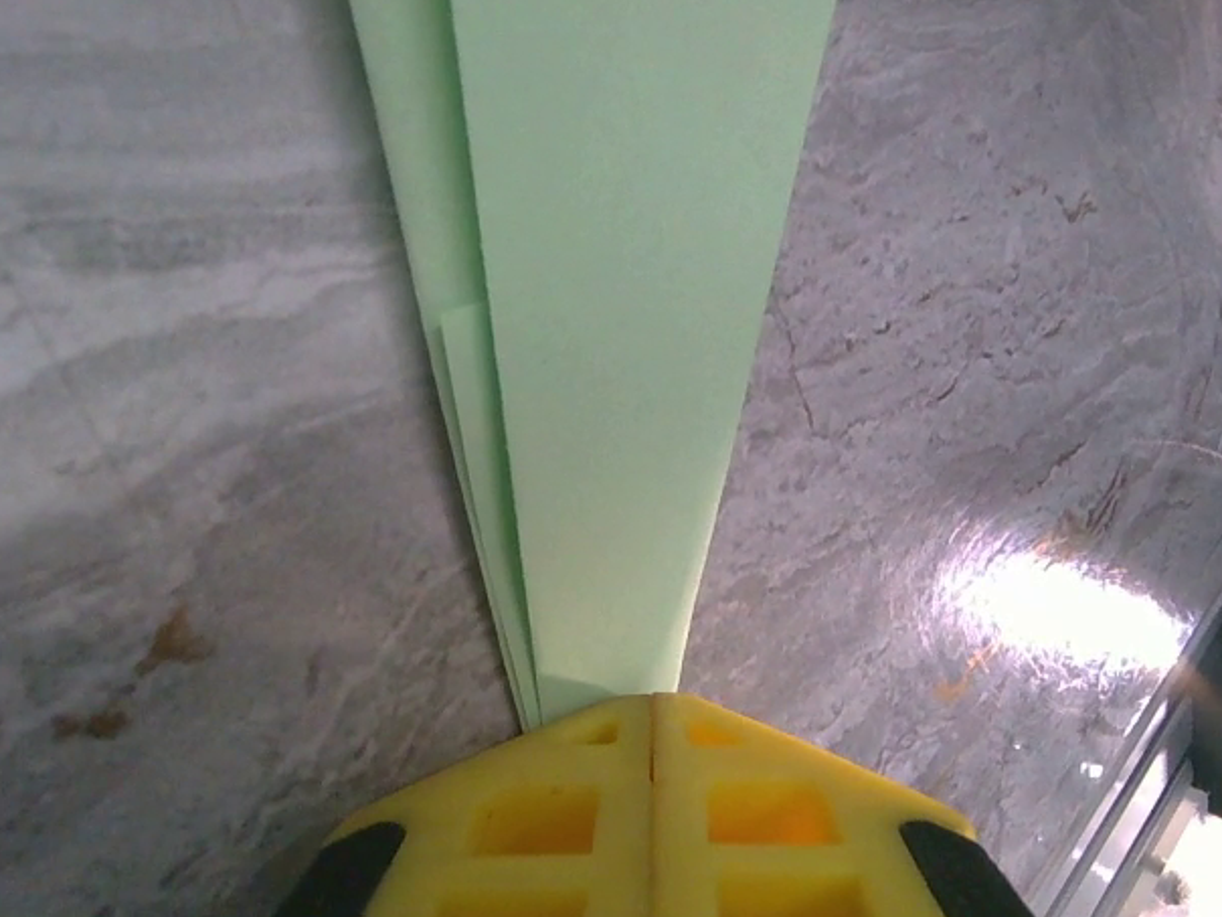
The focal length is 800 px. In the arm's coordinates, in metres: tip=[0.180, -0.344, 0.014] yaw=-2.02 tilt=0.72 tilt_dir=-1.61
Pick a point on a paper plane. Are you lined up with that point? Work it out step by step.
Paper plane: pixel (626, 260)
Where the gripper would land if it went straight down: (634, 733)
Offset right in the picture ≈ -0.006 m
Offset up in the picture ≈ 0.055 m
Picture right, in the arm's axes = (cos(yaw), sin(yaw)) = (cos(-2.02), sin(-2.02)) = (-0.434, -0.901)
Picture up, in the arm's axes = (-sin(yaw), cos(yaw)) = (0.901, -0.434)
Move = offset right · picture right + offset up · picture up = -0.006 · (-0.434, -0.901) + 0.055 · (0.901, -0.434) = (0.052, -0.018) m
New position = tip + move = (0.180, -0.344) + (0.052, -0.018) = (0.232, -0.362) m
Length of the move = √(0.052² + (-0.018)²) = 0.055 m
Lined up (within 0.02 m)? 0.055 ≥ 0.02, so no
